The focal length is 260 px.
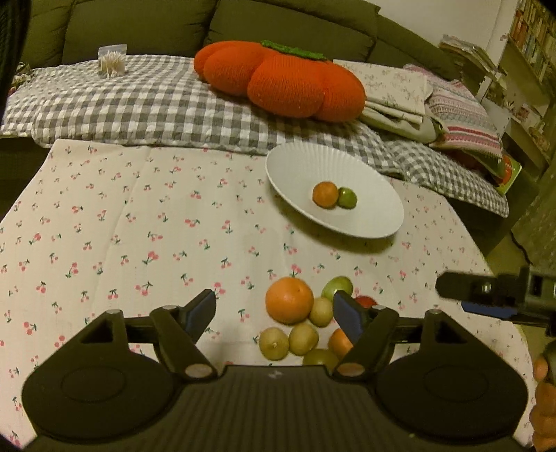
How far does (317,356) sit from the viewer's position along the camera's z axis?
0.635 ft

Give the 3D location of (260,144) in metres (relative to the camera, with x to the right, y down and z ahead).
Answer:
(-0.023, -0.144, 0.404)

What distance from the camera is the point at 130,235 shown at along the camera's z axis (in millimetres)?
250

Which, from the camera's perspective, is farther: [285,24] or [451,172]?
[285,24]

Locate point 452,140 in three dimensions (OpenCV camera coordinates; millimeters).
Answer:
(508, -265, 573)

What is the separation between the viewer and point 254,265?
265 millimetres

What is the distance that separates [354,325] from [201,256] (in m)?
0.19

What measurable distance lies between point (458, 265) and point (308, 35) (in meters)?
0.84

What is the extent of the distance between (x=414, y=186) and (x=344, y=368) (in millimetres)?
512

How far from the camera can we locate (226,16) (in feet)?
2.12

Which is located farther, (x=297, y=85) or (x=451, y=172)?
(x=451, y=172)

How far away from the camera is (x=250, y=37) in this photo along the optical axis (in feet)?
2.26

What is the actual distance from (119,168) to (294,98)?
0.29 meters

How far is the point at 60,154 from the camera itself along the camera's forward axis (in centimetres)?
29.2

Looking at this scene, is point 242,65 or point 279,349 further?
point 242,65

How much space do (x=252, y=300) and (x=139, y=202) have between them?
182mm

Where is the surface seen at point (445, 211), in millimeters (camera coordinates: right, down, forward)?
(360, -46, 459)

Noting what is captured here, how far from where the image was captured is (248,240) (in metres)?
0.28

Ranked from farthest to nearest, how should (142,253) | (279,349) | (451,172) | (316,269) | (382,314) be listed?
(451,172)
(316,269)
(142,253)
(279,349)
(382,314)

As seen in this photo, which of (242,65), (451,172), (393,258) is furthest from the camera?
(451,172)

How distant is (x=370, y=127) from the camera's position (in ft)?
2.10

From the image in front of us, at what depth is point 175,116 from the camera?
36.4cm

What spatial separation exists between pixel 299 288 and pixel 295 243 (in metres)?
0.09
